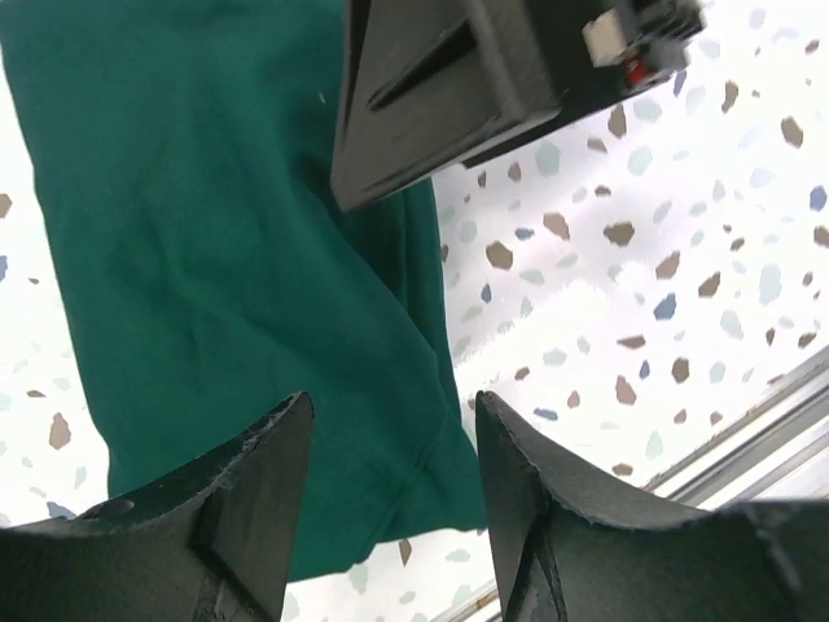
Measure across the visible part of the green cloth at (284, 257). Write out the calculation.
Physical size ≈ 18.7 cm
Opposite edges: (66, 311), (435, 220)
Apparent size = sqrt((435 - 66)^2 + (311 - 220)^2) = 380 px
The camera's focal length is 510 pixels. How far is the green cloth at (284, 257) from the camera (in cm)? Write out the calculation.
Distance from the camera = focal length * physical size / apparent size = 510 * 18.7 / 380 = 25.1 cm
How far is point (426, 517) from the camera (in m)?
0.254
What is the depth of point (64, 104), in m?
0.233
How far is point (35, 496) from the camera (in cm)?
30.7
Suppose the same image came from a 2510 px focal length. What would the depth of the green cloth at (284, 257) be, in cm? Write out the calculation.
Distance from the camera = focal length * physical size / apparent size = 2510 * 18.7 / 380 = 123.5 cm
